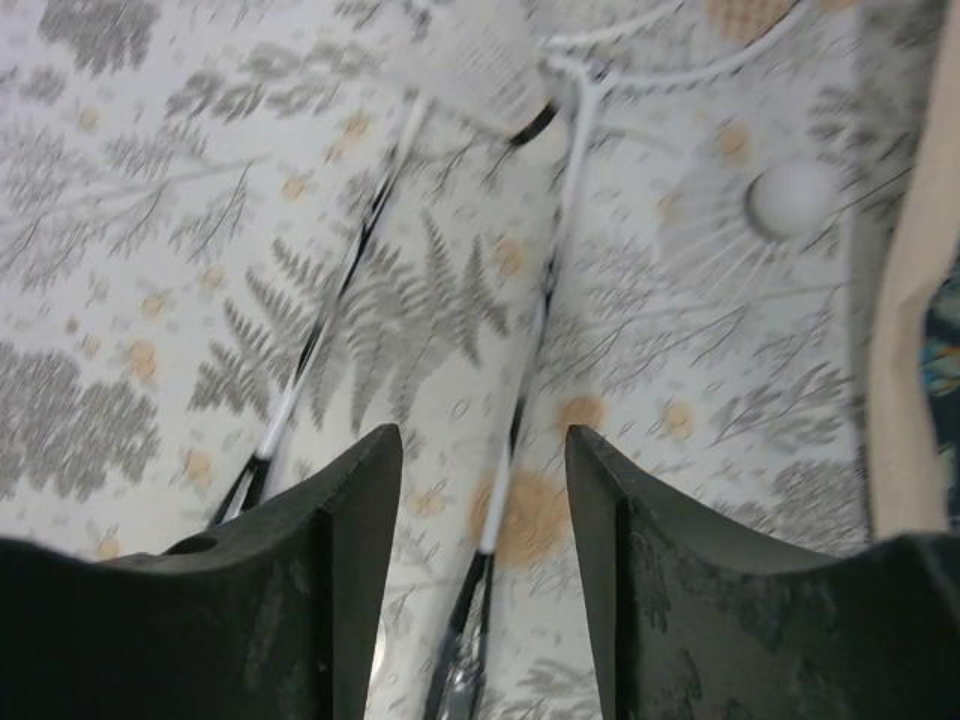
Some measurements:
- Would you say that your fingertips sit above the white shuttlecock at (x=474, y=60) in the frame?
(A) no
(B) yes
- A
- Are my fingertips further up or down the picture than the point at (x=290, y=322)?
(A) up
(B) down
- B
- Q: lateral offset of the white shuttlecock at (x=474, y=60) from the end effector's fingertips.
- 3 mm to the left
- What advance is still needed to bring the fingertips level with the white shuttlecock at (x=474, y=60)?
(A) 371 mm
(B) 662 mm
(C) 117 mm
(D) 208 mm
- D
